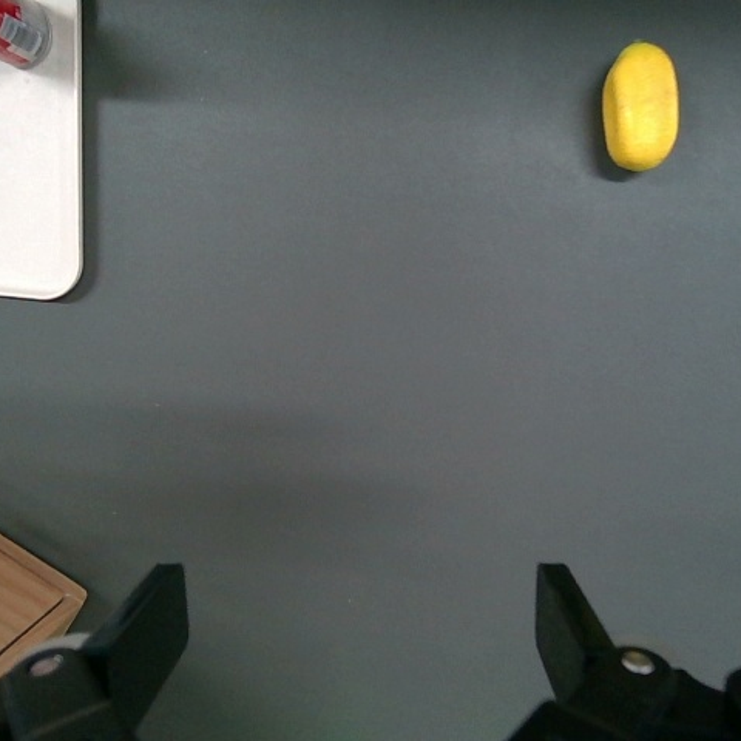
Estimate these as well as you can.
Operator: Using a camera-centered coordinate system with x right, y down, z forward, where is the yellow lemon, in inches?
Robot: (6.7, -7.7, 15.8)
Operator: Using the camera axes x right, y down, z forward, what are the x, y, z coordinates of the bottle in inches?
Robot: (-10.7, -9.6, 16.5)
